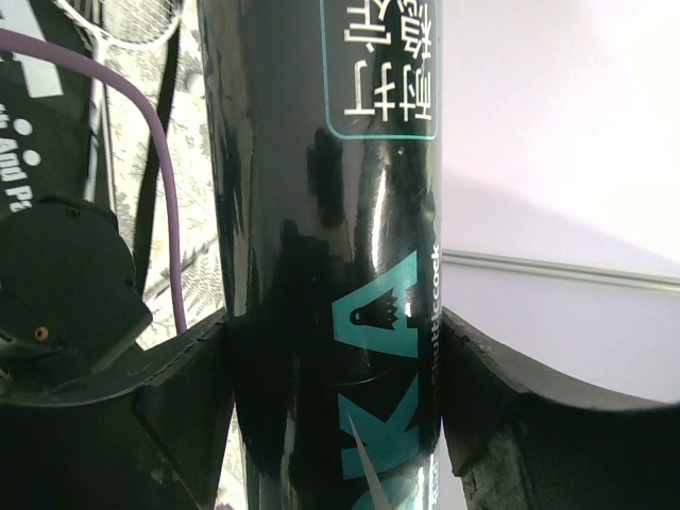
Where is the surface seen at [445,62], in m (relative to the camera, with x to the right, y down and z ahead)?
(0.154, -0.292, 0.610)

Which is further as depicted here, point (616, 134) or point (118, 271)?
point (616, 134)

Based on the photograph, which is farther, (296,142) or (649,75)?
(649,75)

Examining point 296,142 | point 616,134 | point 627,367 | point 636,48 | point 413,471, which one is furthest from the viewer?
point 627,367

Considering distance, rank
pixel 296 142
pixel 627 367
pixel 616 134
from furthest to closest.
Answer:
pixel 627 367
pixel 616 134
pixel 296 142

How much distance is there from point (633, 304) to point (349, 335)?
104.6 cm

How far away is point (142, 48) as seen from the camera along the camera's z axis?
421mm

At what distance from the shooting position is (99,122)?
0.380 meters

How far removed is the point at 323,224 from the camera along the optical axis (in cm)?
9.5

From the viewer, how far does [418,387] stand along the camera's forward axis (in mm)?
109

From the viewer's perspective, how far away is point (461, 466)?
10.8 centimetres

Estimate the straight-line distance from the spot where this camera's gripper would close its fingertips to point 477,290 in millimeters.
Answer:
944

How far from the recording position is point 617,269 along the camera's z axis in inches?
36.60

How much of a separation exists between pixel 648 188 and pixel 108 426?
34.15 inches

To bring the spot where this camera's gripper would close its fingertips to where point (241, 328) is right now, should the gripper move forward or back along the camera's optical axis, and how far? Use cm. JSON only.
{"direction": "back", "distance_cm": 4.2}

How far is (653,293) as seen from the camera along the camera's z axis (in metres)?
0.906

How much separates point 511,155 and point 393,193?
0.714m

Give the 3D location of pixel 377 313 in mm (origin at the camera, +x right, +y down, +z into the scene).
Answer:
(9, 13, 100)

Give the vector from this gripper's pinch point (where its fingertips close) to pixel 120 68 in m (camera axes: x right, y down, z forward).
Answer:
(-0.224, -0.214, 0.270)

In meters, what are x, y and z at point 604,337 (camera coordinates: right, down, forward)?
(0.587, 0.175, 0.918)

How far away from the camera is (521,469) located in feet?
0.240

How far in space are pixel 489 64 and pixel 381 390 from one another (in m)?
0.615

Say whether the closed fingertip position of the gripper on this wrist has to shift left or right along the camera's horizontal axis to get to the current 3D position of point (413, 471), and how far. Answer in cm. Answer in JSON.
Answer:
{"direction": "right", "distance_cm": 2.2}

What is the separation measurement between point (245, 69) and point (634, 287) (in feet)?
3.556

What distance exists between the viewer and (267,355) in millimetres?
103

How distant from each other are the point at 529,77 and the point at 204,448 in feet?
2.139

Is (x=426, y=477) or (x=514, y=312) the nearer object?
(x=426, y=477)
